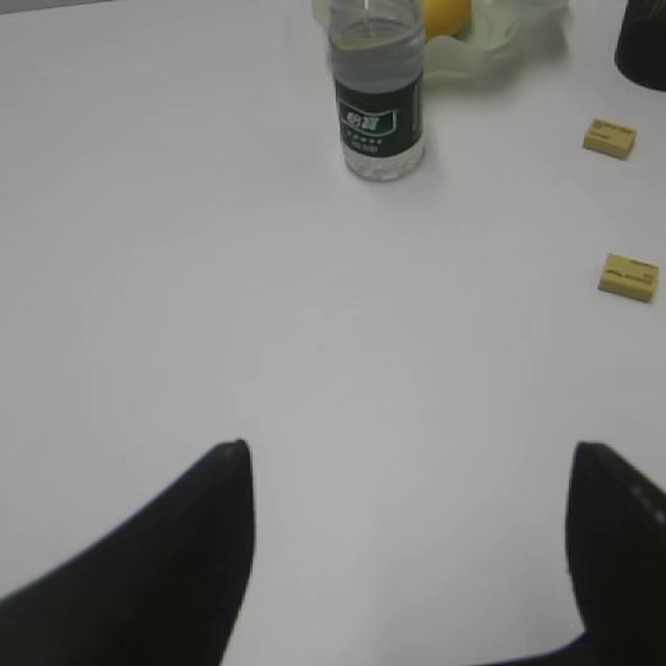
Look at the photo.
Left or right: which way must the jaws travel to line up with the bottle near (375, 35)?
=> The bottle near (375, 35)? left.
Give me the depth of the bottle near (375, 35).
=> 40.1 centimeters from the camera.
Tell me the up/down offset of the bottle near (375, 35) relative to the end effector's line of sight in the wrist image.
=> 8.0 centimeters up in the wrist view.
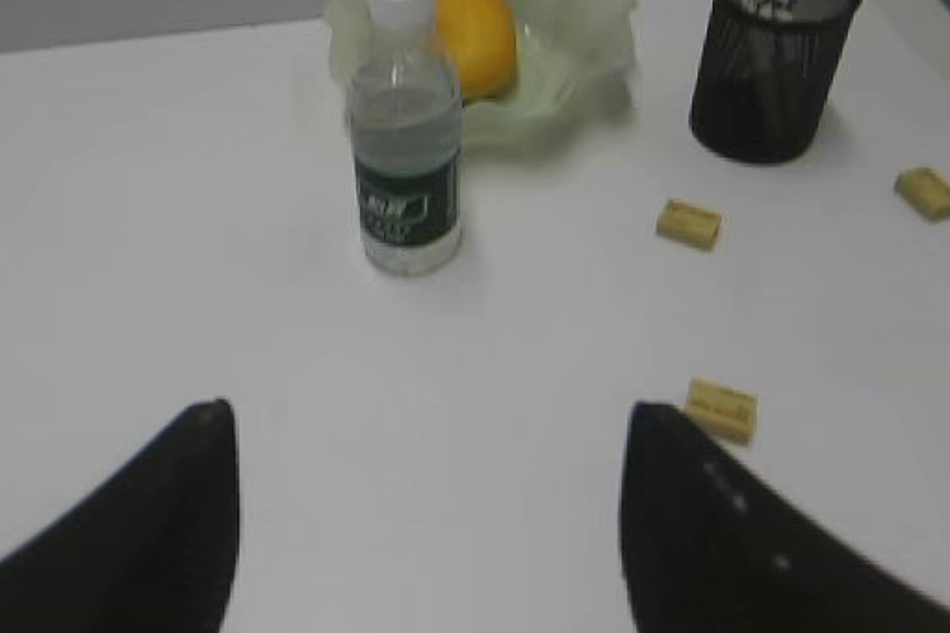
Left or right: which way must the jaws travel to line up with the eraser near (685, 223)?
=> The eraser near (685, 223)? right.
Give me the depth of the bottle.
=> 45.4 centimeters from the camera.
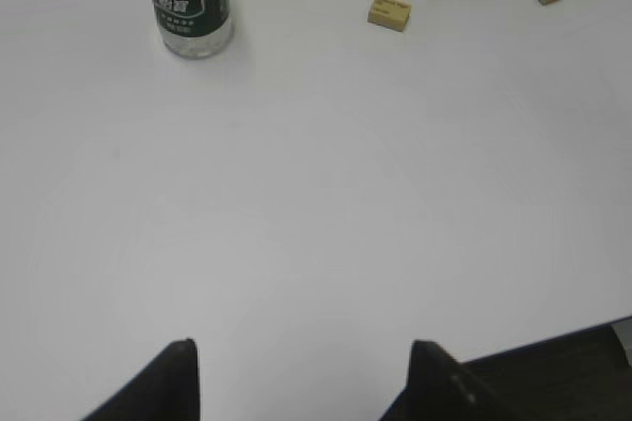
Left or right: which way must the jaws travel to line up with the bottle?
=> The bottle? left.
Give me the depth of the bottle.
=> 39.7 centimeters from the camera.
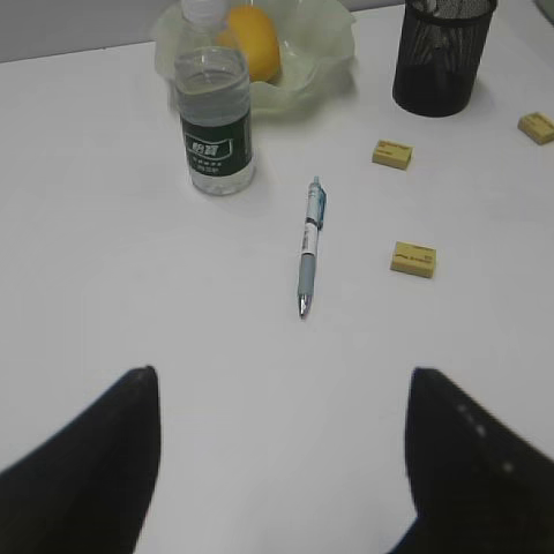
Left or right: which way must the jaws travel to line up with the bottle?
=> The bottle? left.
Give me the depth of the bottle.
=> 41.7 centimeters from the camera.
